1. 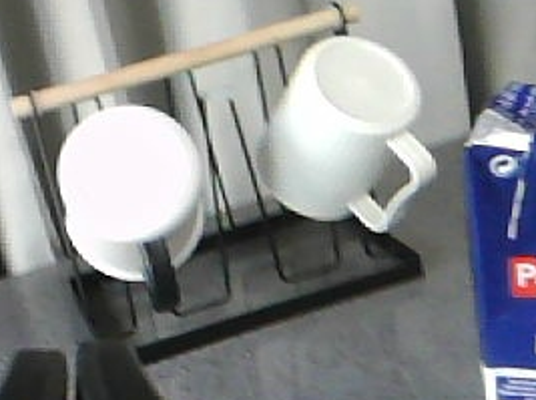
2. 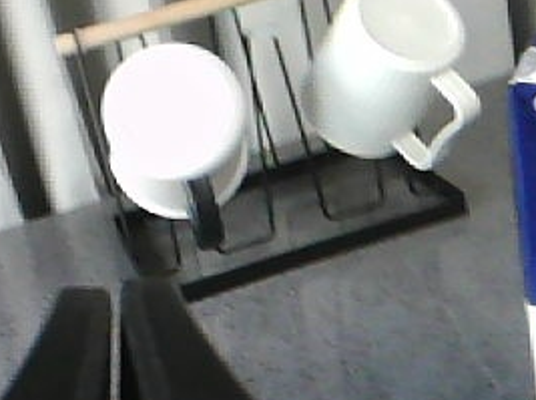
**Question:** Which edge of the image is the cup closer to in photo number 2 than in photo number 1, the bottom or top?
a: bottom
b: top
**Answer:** b

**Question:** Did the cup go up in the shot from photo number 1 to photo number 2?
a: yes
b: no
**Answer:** a

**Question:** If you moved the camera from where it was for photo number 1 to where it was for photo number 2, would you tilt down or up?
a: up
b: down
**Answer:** b

